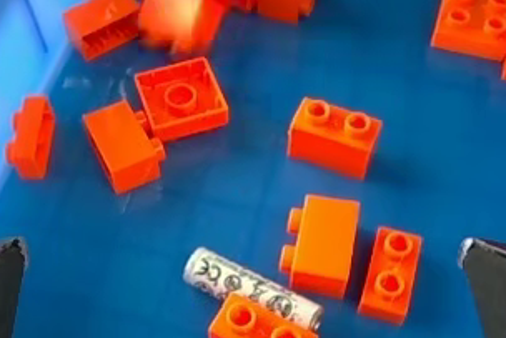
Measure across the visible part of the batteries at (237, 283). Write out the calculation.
Real size ≈ 4.6 cm
Edges: (186, 261), (318, 319)
Size in the image = √((318 − 186)² + (319 − 261)²) = 144 px
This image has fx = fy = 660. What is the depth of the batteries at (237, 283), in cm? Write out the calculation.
Distance from the camera = focal length × real size ÷ size in the image = 660 × 4.6 ÷ 144 = 21.1 cm
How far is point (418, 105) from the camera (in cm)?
25.5
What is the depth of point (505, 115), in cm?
25.0
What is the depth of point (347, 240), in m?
0.211
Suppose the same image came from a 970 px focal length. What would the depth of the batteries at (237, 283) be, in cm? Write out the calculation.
Distance from the camera = focal length × real size ÷ size in the image = 970 × 4.6 ÷ 144 = 31.0 cm
